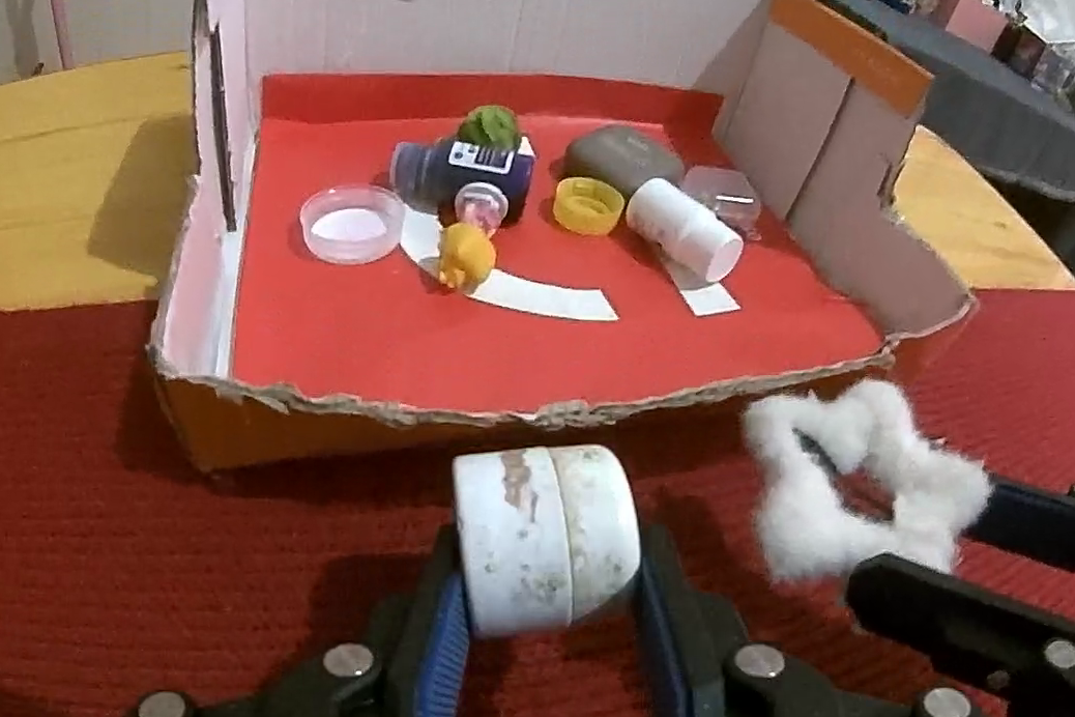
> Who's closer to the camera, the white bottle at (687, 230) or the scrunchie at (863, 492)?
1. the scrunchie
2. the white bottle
1
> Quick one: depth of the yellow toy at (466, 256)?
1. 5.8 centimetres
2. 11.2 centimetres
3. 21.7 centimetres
3
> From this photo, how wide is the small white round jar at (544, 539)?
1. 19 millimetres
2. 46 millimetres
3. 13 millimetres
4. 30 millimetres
4
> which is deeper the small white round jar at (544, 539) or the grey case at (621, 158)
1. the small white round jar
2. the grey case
2
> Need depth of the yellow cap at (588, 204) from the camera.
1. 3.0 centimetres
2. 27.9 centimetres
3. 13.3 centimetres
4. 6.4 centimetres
2
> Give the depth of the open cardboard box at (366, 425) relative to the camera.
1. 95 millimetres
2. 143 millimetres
2
